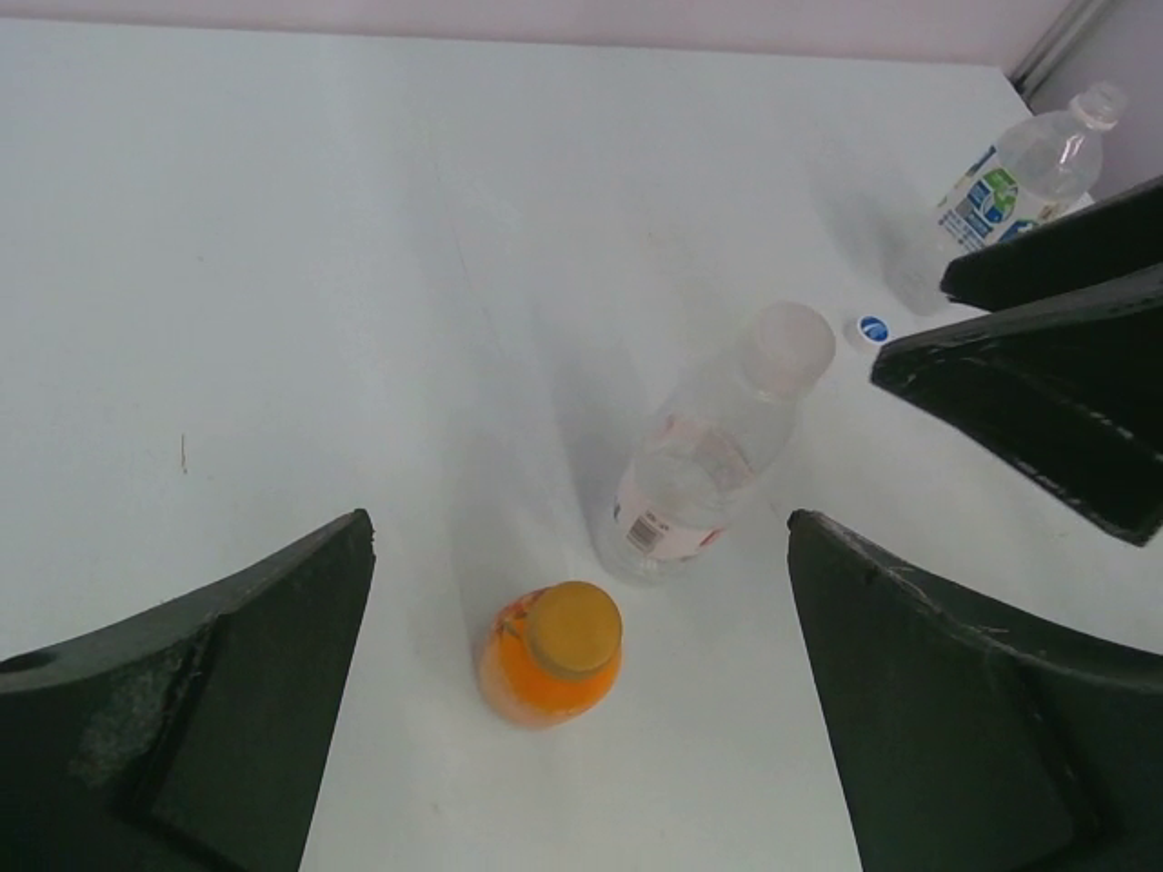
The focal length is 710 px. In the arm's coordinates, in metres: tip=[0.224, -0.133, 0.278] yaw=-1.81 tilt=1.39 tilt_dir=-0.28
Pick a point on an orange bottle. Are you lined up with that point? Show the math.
Orange bottle: pixel (551, 658)
Where the gripper would land if it went straight down: (477, 712)
Offset right in the image ≈ 0.021 m
Offset up in the image ≈ 0.006 m
Image right, in the arm's axes = (cos(yaw), sin(yaw)) = (cos(-1.81), sin(-1.81)) = (-0.237, -0.972)
Image up, in the arm's axes = (-sin(yaw), cos(yaw)) = (0.972, -0.237)
Move = offset right * image right + offset up * image up = 0.021 * (-0.237, -0.972) + 0.006 * (0.972, -0.237) = (0.001, -0.022) m
Target = tip + move = (0.224, -0.133) + (0.001, -0.022) = (0.225, -0.155) m
Distance to move = sqrt(0.001^2 + (-0.022)^2) = 0.022 m
Lined up (within 0.02 m)? 0.022 >= 0.02, so no
